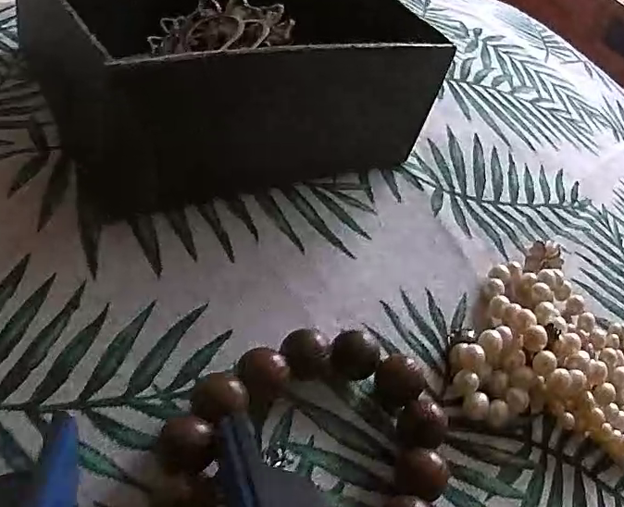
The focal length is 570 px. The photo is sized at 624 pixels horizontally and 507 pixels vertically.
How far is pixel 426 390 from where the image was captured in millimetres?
158

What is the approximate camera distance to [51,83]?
0.587 ft

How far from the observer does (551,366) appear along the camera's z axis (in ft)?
0.514

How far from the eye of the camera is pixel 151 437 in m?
0.125

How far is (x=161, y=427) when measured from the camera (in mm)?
127

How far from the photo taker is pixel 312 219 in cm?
19.1

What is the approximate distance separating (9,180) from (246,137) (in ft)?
0.256

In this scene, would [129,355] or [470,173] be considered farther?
[470,173]

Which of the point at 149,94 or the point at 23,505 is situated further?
the point at 149,94

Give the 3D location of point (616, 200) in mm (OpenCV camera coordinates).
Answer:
(168, -30, 278)

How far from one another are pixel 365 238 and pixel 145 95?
0.293 ft

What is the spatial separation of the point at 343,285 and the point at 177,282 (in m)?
0.051

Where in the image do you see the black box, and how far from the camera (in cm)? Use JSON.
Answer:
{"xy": [226, 92], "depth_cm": 14.9}

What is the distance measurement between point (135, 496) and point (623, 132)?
377 mm

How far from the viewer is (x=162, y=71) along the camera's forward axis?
0.132m

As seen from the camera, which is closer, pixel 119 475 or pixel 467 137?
pixel 119 475

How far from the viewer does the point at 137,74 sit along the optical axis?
128 mm

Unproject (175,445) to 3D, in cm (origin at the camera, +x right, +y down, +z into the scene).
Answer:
(-2.9, 4.2, 11.7)
